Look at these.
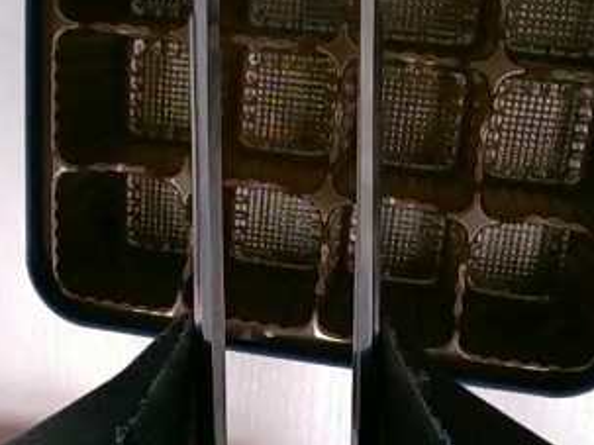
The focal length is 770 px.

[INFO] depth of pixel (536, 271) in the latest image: 26.5 centimetres
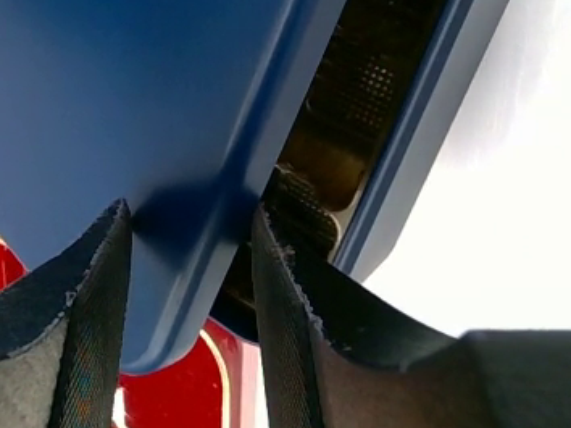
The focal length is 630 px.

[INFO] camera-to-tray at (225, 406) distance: 25.9 centimetres
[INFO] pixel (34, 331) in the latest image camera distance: 7.5 centimetres
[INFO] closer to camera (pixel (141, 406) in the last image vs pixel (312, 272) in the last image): pixel (312, 272) in the last image
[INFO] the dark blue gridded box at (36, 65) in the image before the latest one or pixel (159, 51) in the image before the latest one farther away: pixel (159, 51) in the image before the latest one
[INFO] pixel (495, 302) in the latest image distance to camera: 21.1 centimetres
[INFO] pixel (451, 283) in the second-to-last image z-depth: 24.0 centimetres
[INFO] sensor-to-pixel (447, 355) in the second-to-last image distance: 22.6 centimetres
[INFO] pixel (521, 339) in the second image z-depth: 3.7 centimetres
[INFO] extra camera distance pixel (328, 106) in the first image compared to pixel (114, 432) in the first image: 17.5 centimetres
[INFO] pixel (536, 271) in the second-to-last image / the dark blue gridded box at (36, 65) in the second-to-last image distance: 17.6 centimetres
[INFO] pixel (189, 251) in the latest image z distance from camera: 13.9 centimetres
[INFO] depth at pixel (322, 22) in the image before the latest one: 25.6 centimetres
